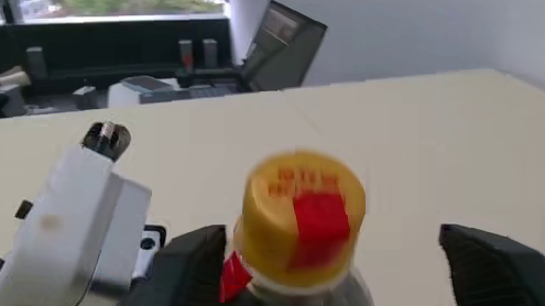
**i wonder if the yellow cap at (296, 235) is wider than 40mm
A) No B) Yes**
A) No

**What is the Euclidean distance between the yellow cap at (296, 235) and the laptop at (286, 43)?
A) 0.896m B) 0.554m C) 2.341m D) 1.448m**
A) 0.896m

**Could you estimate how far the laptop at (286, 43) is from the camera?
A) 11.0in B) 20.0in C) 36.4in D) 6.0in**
C) 36.4in

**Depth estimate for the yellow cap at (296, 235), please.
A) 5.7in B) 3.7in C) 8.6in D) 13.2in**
B) 3.7in

